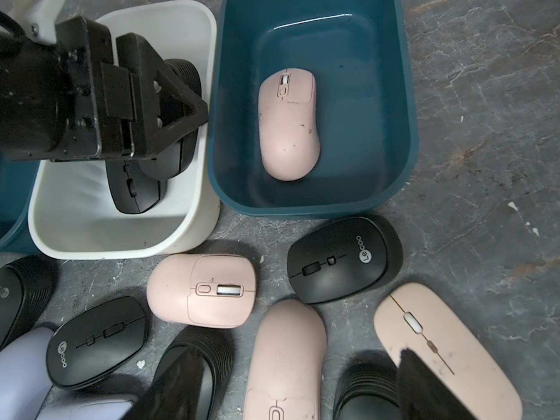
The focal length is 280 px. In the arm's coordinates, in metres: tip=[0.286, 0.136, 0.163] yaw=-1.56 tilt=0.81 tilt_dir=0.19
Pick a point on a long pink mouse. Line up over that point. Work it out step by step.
Long pink mouse: pixel (285, 341)
Spot straight below the gripper: (337, 327)
Gap right in the image ≈ -0.038 m
Gap up in the image ≈ -0.009 m
Image right, in the arm's axes = (cos(yaw), sin(yaw)) = (cos(-1.56), sin(-1.56)) = (0.011, -1.000)
Image up, in the arm's axes = (-sin(yaw), cos(yaw)) = (1.000, 0.011)
Move = gap right * image right + gap up * image up = -0.038 * (0.011, -1.000) + (-0.009) * (1.000, 0.011) = (-0.009, 0.038) m
Target = tip + move = (0.286, 0.136) + (-0.009, 0.038) = (0.277, 0.174) m
Distance to move = sqrt((-0.009)^2 + 0.038^2) = 0.039 m
Lined up to begin with (within 0.02 m)? 0.039 >= 0.02, so no
